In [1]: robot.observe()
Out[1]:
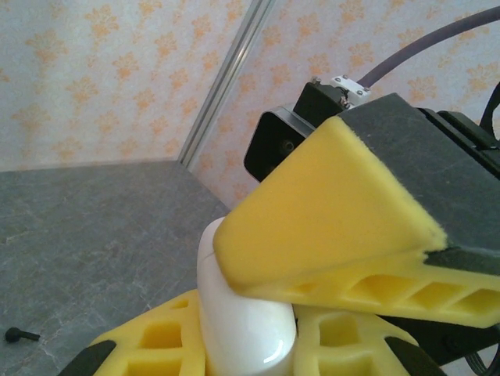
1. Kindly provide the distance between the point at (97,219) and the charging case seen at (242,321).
55.2 cm
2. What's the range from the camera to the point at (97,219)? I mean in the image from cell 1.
54.3 cm
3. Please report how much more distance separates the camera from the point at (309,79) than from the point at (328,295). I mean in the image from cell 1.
64.3 cm
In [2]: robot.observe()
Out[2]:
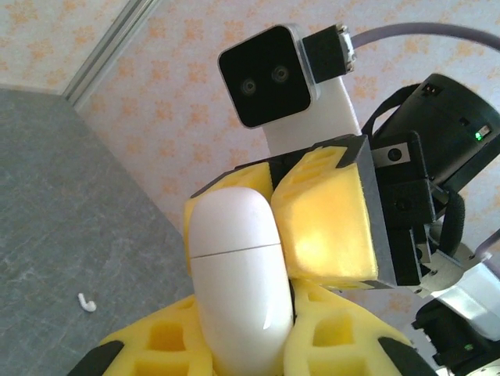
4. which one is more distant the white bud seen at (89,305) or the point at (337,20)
the point at (337,20)
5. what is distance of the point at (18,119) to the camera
59.3 cm
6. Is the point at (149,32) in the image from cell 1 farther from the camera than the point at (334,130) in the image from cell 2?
yes
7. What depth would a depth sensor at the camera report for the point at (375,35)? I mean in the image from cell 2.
19.9 cm
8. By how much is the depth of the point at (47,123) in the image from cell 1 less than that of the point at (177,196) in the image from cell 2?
24.4 cm
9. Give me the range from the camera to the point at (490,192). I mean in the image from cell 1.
6.0 cm
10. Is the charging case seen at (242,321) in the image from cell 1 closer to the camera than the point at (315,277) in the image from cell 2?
yes
